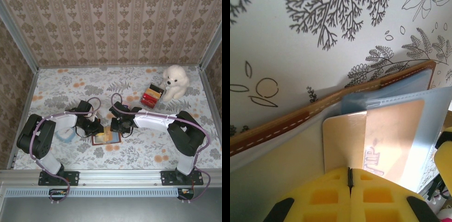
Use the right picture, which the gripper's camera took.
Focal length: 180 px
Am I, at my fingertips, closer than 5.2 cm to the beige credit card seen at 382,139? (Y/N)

Y

